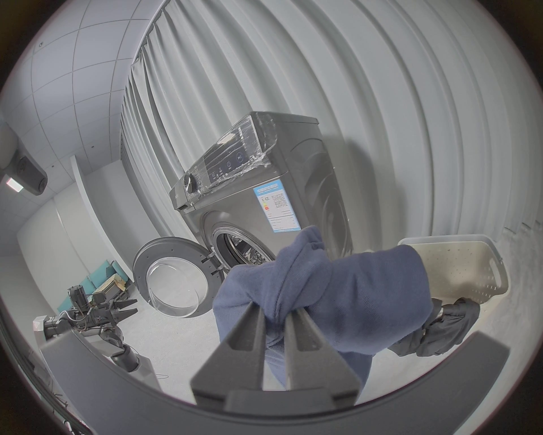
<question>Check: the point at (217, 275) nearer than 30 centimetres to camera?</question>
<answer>nope</answer>
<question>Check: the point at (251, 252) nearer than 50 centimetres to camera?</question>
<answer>nope</answer>
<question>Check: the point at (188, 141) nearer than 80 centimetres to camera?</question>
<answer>nope</answer>
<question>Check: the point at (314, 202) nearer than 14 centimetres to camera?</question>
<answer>nope</answer>
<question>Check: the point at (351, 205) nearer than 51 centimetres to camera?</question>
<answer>nope</answer>
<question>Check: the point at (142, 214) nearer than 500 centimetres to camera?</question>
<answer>yep</answer>
